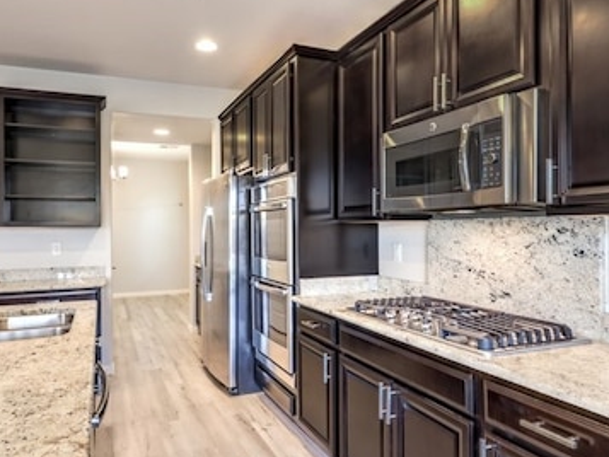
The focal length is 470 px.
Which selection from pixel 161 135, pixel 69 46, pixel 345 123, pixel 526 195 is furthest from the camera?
pixel 161 135

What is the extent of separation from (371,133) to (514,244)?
0.97 meters

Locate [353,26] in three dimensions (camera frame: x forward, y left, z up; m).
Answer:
(3.32, -0.33, 1.42)

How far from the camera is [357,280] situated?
124 inches

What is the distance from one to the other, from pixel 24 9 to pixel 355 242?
2.61 m

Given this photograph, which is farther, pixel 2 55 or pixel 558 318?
pixel 2 55

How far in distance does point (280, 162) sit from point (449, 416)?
1.94 meters

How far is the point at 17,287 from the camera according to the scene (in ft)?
11.3

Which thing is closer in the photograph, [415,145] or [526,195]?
[526,195]

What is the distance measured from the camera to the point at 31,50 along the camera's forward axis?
3.47m

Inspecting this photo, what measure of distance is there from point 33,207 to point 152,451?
2.50 meters

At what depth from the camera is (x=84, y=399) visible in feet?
3.69

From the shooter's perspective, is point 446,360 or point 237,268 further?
point 237,268

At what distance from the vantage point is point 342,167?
295 centimetres

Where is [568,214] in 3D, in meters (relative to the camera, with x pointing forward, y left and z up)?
(1.67, -0.88, 0.05)

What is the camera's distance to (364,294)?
10.3ft

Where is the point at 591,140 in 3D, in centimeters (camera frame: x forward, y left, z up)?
(155, -89, 28)

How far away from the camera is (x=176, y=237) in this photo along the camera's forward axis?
29.8 feet

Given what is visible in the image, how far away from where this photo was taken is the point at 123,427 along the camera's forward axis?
9.95ft

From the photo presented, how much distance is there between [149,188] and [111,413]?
20.4 ft

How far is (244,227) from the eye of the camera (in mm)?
3684

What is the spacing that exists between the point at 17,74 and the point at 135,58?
1111 millimetres

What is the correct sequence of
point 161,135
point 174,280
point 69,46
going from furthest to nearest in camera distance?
point 174,280, point 161,135, point 69,46
